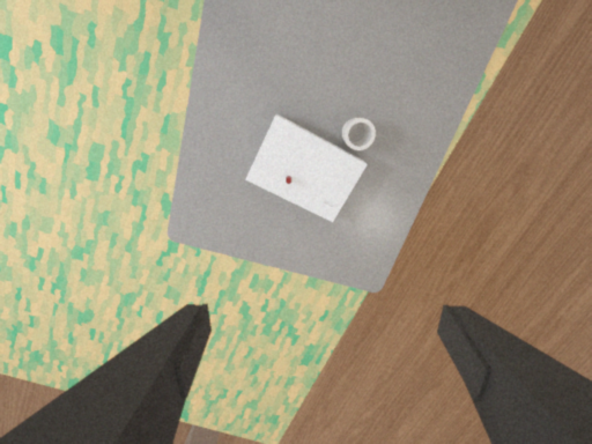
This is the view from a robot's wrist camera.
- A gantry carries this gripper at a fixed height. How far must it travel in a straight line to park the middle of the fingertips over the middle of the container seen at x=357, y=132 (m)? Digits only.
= 0.090
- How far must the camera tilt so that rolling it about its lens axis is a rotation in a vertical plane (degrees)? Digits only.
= 68
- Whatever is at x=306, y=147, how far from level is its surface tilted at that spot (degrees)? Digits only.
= 0
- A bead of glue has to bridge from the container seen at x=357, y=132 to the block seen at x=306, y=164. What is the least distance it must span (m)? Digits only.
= 0.009
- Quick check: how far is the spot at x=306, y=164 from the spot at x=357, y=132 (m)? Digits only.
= 0.094
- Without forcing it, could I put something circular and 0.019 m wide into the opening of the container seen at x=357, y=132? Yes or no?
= yes
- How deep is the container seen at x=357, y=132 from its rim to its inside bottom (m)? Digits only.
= 0.037
